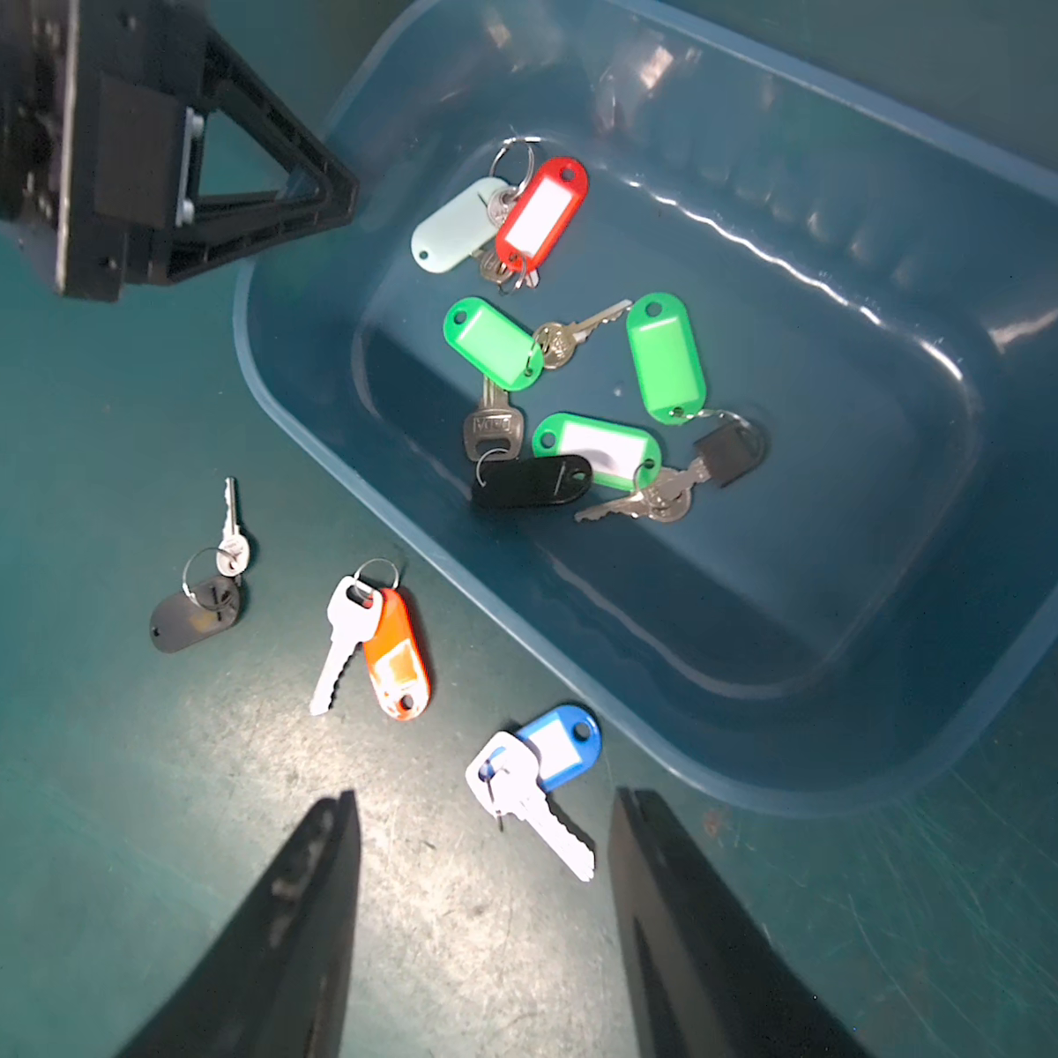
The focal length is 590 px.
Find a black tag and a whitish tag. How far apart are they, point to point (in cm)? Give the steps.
Black tag: at (534, 480), depth ≈ 22.8 cm
Whitish tag: at (450, 236), depth ≈ 25.2 cm
Gap in the image plane ≈ 10.3 cm
Depth gap = 25.2 - 22.8 = 2.4 cm
Total distance = sqrt(gap in the image plane^2 + depth gap^2) = sqrt(10.3^2 + 2.4^2) = 10.6 cm
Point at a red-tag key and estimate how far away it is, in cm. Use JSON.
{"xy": [393, 653], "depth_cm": 23.6}
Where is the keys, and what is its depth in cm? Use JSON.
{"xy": [559, 345], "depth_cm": 23.9}
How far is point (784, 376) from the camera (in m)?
0.219
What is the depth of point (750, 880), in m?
0.197
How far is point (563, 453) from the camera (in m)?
0.229
